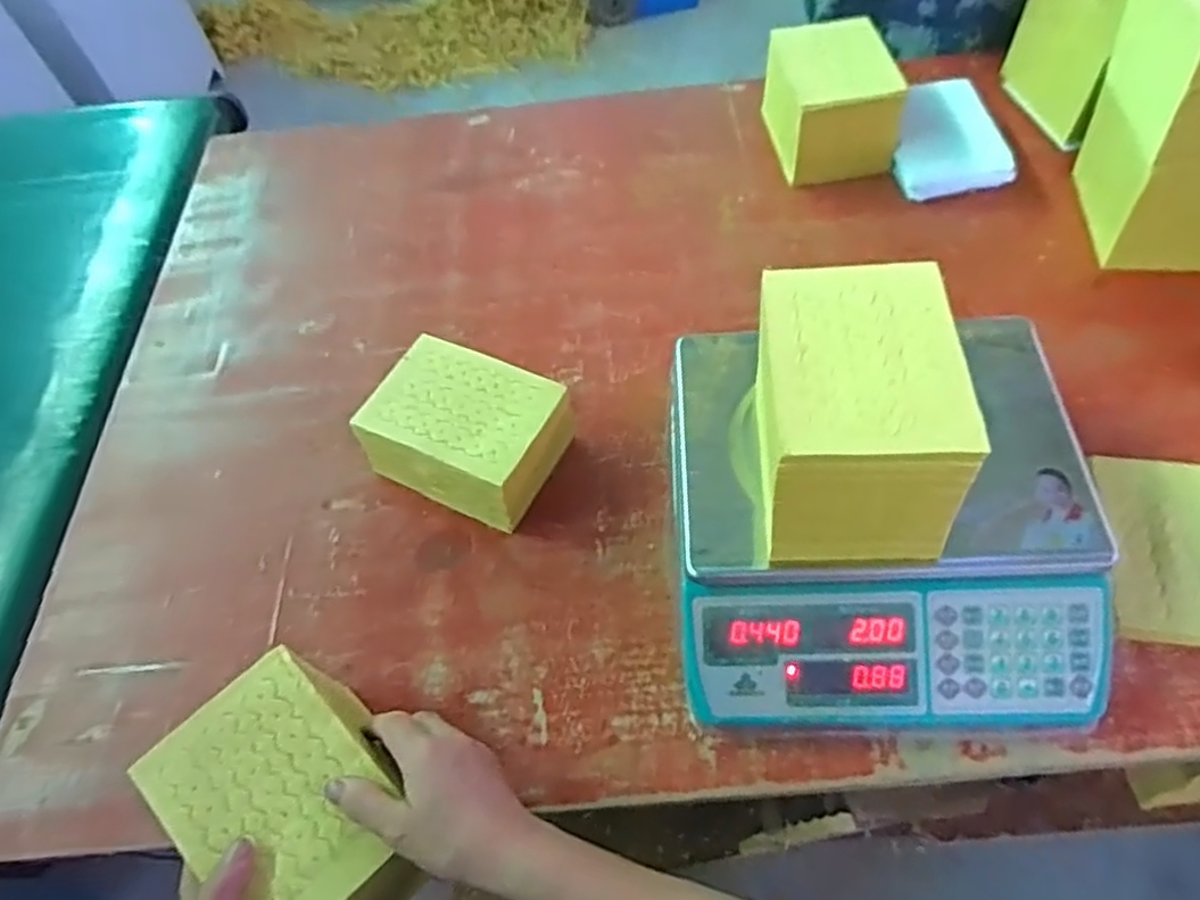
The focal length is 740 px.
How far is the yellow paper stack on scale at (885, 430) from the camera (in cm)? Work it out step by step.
Endpoints: (872, 264), (872, 564)
Actual size ≈ 20.8 cm
Apparent size = 564 − 264 = 300 px
Distance = focal length × actual size ÷ apparent size = 740 × 20.8 ÷ 300 = 51.3 cm
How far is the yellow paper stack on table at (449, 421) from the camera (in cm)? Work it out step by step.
Endpoints: (378, 385), (553, 469)
Actual size ≈ 17.9 cm
Apparent size = √((553 − 378)² + (469 − 385)²) = 194 px
Distance = focal length × actual size ÷ apparent size = 740 × 17.9 ÷ 194 = 68.3 cm
